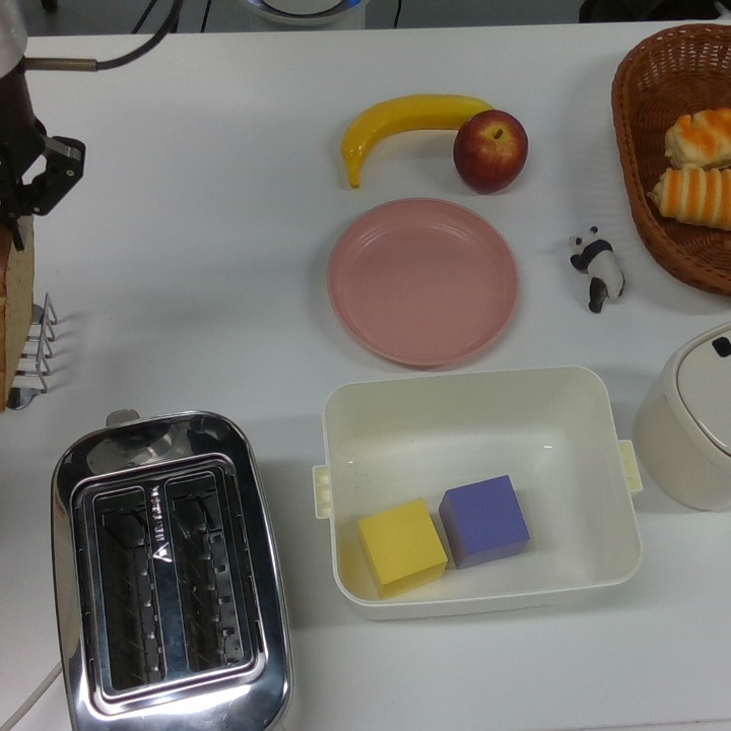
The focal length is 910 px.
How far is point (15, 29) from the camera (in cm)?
51.2
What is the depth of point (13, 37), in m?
0.512
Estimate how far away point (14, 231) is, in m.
0.662
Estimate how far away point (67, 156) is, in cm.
61.1
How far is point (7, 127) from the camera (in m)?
0.556
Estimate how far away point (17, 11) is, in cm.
51.1
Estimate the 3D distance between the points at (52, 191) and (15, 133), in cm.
6.6
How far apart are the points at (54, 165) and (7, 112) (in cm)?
6.9
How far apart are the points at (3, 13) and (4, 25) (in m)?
0.008
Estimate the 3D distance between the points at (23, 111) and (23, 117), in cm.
0.4
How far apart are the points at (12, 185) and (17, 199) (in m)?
0.017
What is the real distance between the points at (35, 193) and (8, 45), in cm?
14.7
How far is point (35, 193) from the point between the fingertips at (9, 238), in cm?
6.1
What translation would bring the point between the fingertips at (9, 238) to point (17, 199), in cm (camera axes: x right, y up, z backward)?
2.9, 1.9, 5.7
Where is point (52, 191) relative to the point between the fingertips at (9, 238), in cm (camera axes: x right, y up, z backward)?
5.3, 2.4, 5.8
